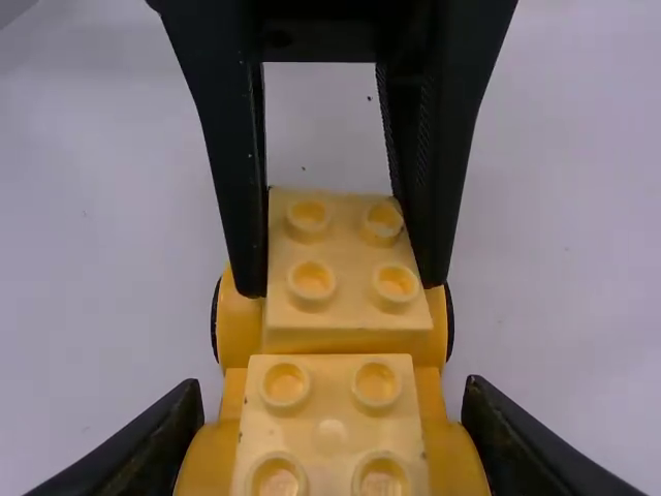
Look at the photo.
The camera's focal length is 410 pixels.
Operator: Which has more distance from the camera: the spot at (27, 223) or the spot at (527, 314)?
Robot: The spot at (27, 223)
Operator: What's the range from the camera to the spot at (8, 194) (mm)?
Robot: 179 millimeters
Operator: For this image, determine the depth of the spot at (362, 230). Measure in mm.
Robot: 92 millimeters
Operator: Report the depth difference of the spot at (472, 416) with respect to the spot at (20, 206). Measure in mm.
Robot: -88 millimeters
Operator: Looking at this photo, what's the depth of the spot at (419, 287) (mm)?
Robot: 86 millimeters
